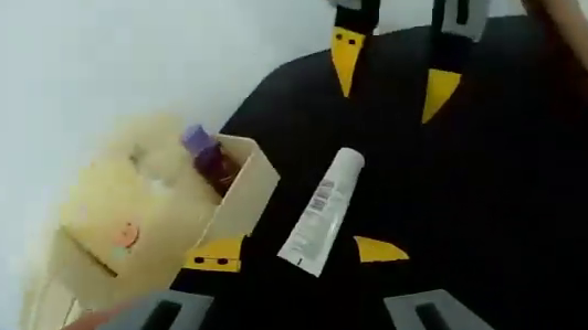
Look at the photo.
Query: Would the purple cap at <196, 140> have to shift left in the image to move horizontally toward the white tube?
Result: no
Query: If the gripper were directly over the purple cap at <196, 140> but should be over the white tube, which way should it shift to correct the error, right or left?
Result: right
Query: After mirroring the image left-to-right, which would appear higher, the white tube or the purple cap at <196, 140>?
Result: the purple cap
